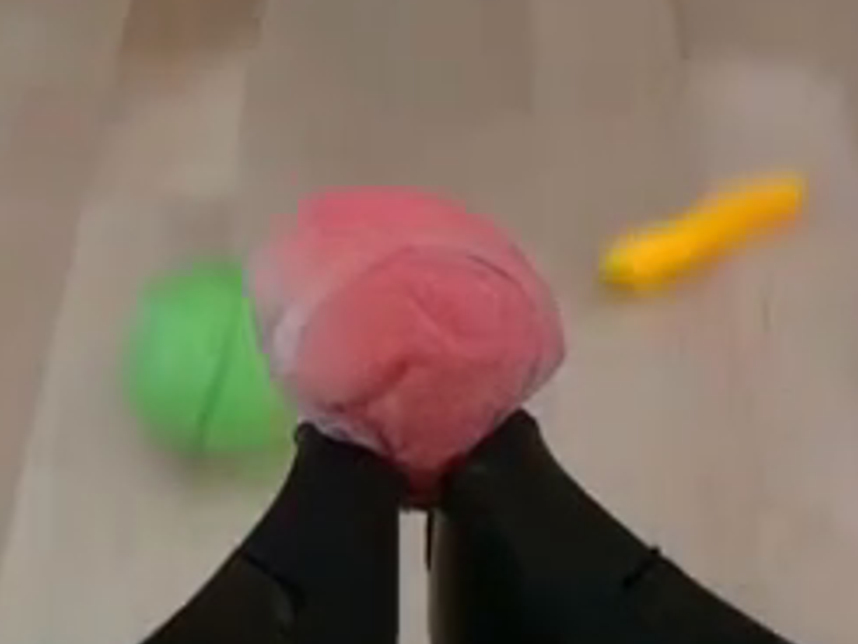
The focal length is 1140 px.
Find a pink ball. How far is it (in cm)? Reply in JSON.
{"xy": [400, 320], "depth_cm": 9.8}
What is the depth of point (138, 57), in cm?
38.5
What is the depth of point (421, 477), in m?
0.091
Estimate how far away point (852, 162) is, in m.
0.335
